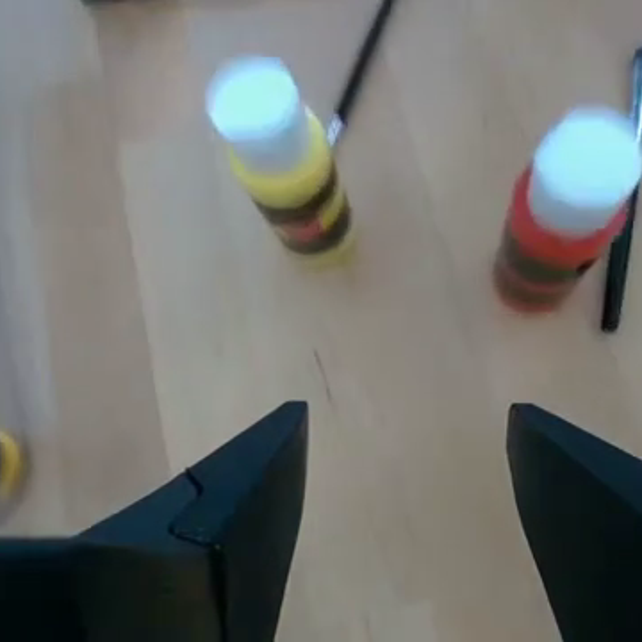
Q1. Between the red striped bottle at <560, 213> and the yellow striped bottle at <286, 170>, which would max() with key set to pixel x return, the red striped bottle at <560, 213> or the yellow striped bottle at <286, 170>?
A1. the red striped bottle

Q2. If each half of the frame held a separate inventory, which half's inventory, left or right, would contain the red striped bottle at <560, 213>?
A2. right

